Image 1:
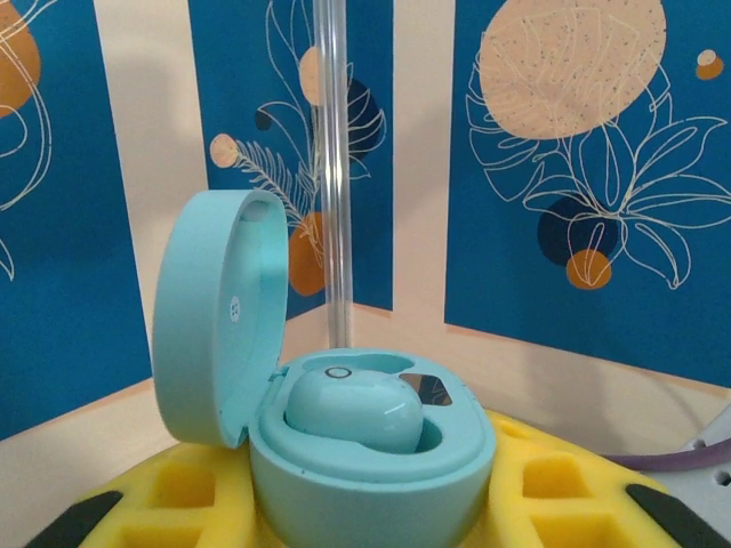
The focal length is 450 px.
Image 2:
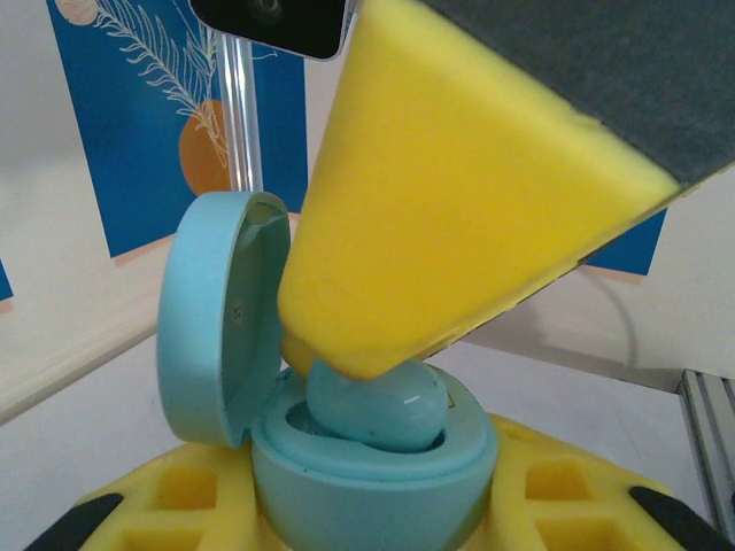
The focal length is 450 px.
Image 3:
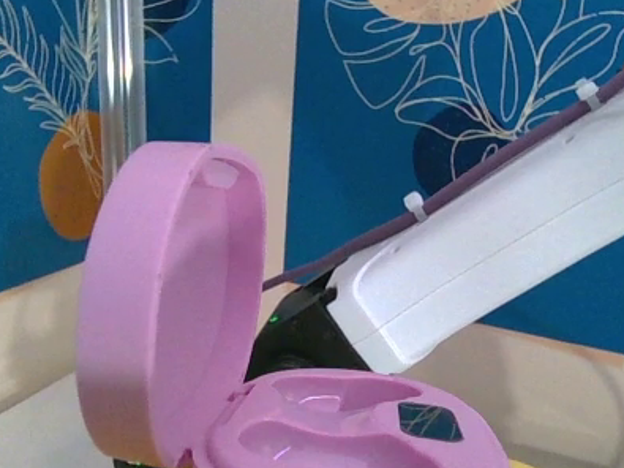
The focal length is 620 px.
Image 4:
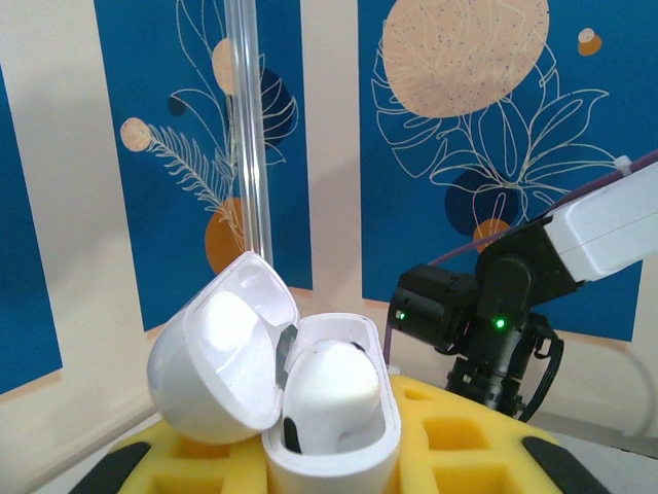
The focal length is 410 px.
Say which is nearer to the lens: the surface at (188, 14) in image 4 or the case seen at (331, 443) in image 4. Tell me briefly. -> Going with the case seen at (331, 443) in image 4.
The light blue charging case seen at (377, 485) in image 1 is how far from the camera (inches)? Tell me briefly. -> Estimated at 2.2 inches.
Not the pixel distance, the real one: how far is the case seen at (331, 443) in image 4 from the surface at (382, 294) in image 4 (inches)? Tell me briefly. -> Around 27.3 inches, point to point.
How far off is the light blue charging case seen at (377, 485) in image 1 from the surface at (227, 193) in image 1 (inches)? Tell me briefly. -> Approximately 1.8 inches.
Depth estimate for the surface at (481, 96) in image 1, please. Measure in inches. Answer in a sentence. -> It's roughly 27.3 inches from the lens.
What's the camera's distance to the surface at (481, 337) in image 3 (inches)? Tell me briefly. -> Estimated at 27.8 inches.
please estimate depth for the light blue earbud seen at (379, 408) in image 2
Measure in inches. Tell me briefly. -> 2.4 inches from the camera.
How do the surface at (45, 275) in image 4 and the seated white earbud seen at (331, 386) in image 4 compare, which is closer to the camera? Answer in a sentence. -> The seated white earbud seen at (331, 386) in image 4 is closer.
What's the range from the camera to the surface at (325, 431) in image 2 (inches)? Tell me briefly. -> Looks like 2.6 inches.
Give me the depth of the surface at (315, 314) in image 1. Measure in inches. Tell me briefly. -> Estimated at 35.8 inches.
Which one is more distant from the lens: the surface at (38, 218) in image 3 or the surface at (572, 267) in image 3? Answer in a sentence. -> The surface at (38, 218) in image 3, it's more distant.
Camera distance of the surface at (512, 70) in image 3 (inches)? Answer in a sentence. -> The camera is 25.0 inches from the surface at (512, 70) in image 3.
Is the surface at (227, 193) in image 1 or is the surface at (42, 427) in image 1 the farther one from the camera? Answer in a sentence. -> That's the surface at (42, 427) in image 1.
